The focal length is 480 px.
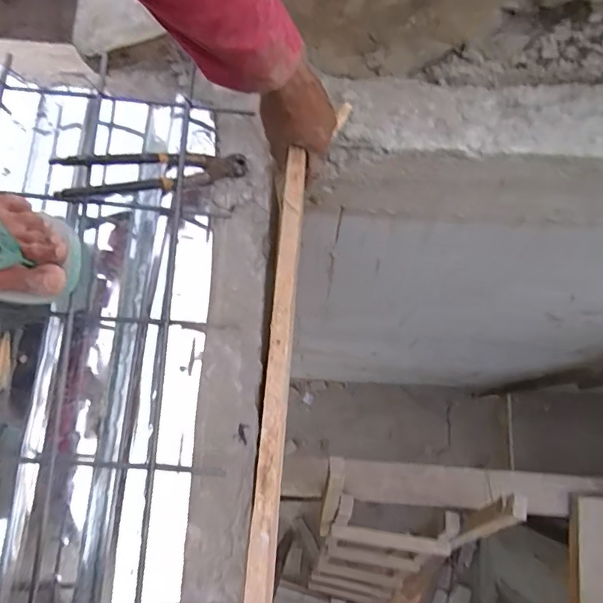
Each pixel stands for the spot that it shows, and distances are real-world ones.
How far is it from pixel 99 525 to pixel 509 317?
1181 millimetres

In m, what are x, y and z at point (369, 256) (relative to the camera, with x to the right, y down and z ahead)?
(0.144, -0.094, 1.020)

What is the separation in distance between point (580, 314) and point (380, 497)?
2.520ft

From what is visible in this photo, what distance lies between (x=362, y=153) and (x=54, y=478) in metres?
0.541

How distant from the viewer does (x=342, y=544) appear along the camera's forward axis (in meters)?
1.803

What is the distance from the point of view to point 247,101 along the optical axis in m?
0.658

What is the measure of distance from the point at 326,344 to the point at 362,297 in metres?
0.713

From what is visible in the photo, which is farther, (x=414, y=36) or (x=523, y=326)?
(x=523, y=326)

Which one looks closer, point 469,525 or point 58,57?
point 58,57

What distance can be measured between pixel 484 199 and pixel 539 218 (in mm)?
139

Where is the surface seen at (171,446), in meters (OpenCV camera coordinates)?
(-0.142, 0.157, 0.521)

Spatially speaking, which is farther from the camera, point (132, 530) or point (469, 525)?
point (469, 525)

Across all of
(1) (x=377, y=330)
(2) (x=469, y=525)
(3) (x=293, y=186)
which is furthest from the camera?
(1) (x=377, y=330)

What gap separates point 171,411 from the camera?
0.533m

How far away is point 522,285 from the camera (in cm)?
112.2

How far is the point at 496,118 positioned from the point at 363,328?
110.3 centimetres

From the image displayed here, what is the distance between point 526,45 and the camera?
0.591 m

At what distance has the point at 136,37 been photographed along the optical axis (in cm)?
60.6

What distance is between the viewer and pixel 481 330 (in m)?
1.498

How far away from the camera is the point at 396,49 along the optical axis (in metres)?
0.601

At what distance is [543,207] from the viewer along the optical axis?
758 millimetres

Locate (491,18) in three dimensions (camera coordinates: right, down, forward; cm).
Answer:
(21.8, -32.5, 55.5)

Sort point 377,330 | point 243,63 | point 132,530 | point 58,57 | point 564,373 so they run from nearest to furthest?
point 243,63
point 132,530
point 58,57
point 377,330
point 564,373
